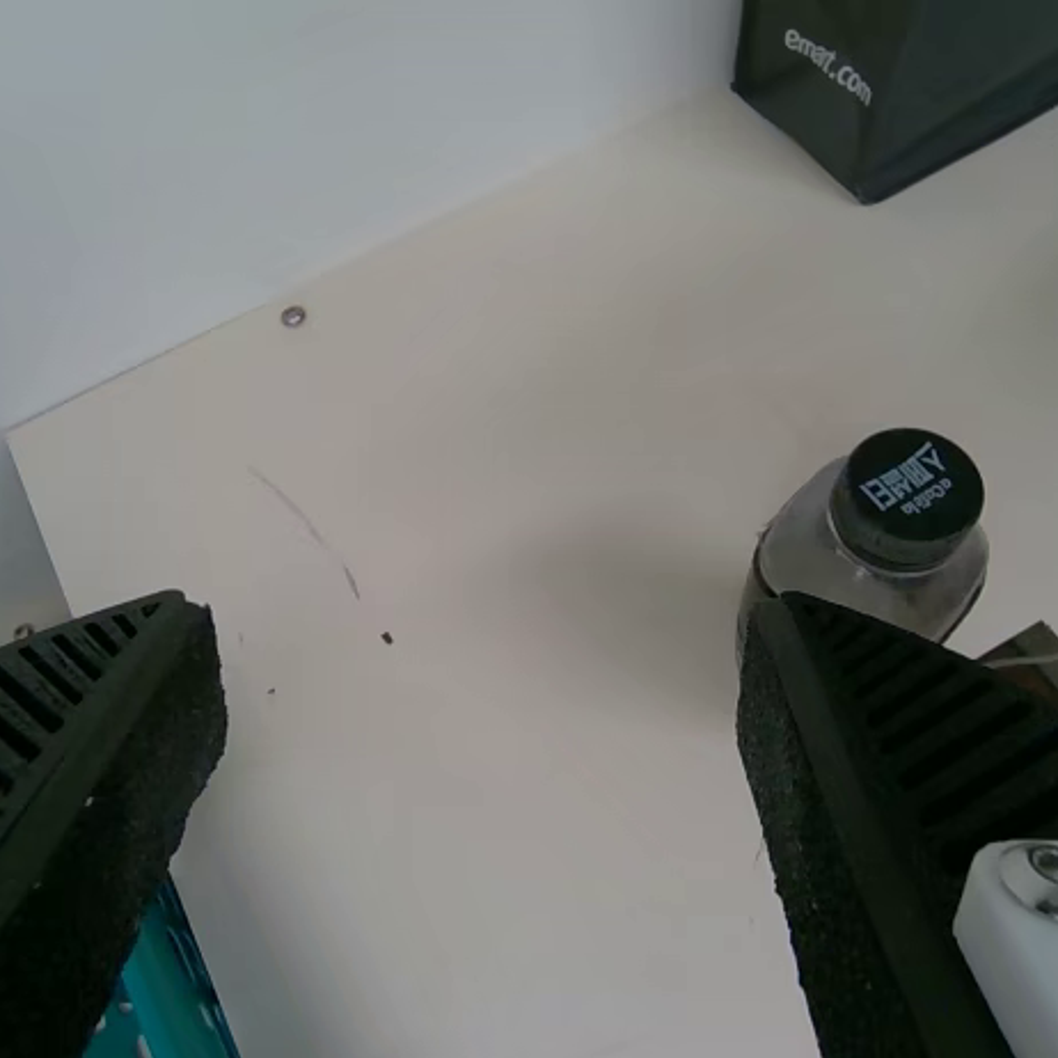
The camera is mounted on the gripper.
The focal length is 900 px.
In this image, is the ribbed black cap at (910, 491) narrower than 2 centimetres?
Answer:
No
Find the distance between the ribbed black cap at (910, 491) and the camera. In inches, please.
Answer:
Roughly 10 inches
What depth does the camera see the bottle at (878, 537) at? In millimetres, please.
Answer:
Roughly 247 millimetres
